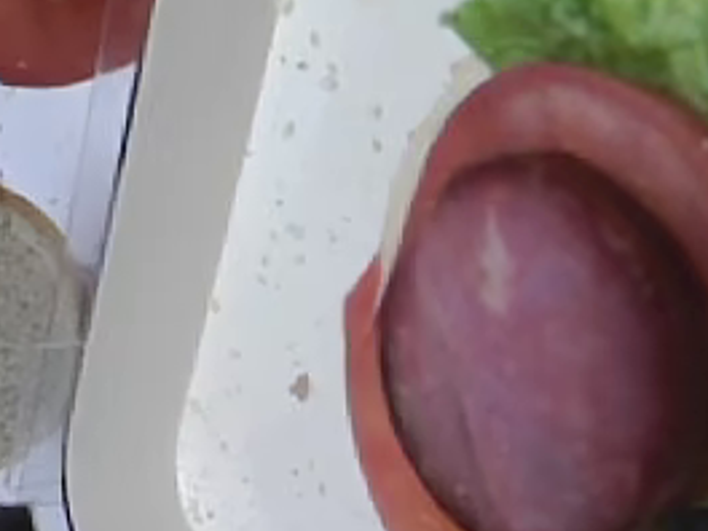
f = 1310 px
[request] Okay, the spot at (240, 293) versus the spot at (470, 497): which one's closer to the camera?
[reply] The spot at (470, 497)
[request] How far away does the spot at (685, 299) sit from the point where this was shot? [m]
[reply] 0.155 m
[request] Estimate the distance from the camera to the spot at (553, 320). [m]
[reply] 0.159 m
[request] From where this photo was taken, how far away is the spot at (543, 81)? [m]
[reply] 0.173 m
[request] Depth to the spot at (631, 164), please. [m]
[reply] 0.163 m
[request] How far from the camera would you say the spot at (427, 417) is? [m]
[reply] 0.188 m
[request] Estimate the real-world distance between the spot at (470, 497) and the spot at (427, 417). [m]
[reply] 0.014 m
